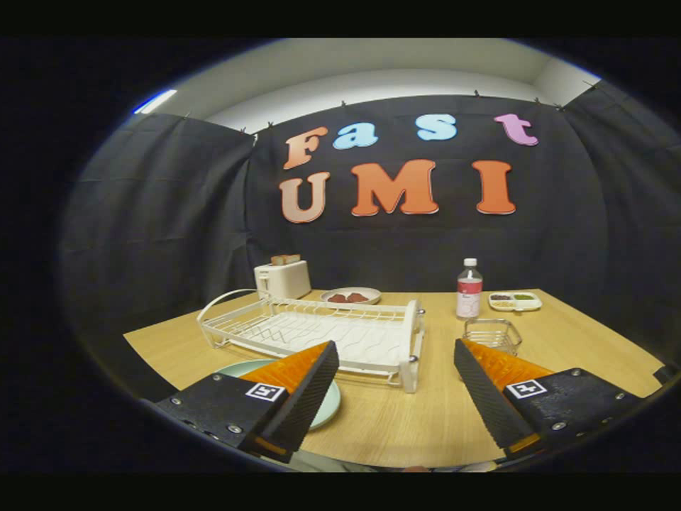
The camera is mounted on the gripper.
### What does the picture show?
A fisheye view past two gripper fingers shows a wooden table with kitchen items on it, in front of a dark curtain decorated with large colourful letters.

### Tell me: pixel column 241, row 368 or pixel column 341, row 335, which is nearer the camera? Reply in plain English.
That's pixel column 241, row 368.

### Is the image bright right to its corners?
No, the corners are black because of the fisheye lens.

### the toaster seen at column 281, row 279 further than 200 cm from cam
Answer yes or no.
no

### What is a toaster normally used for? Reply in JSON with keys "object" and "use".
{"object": "toaster", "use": "toasting slices of bread"}

